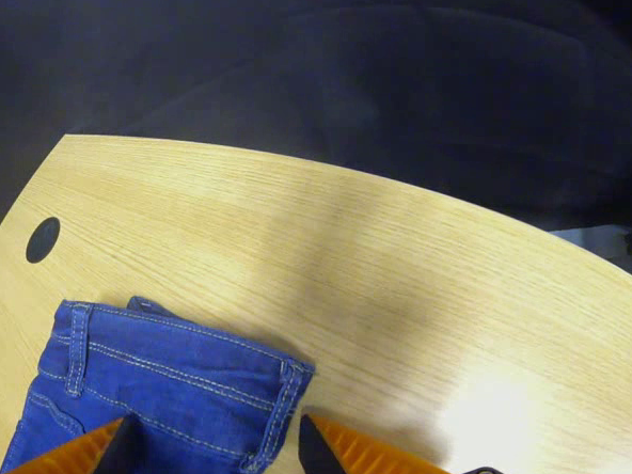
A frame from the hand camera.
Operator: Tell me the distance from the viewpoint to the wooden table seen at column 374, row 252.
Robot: Close to 17 centimetres.
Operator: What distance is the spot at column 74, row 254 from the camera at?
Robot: 22 centimetres.
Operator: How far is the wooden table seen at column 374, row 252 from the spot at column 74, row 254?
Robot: approx 23 centimetres
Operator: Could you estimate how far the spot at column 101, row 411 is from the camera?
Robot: Its depth is about 12 centimetres.
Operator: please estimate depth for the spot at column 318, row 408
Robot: Approximately 14 centimetres.
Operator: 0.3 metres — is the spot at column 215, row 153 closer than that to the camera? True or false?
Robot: True
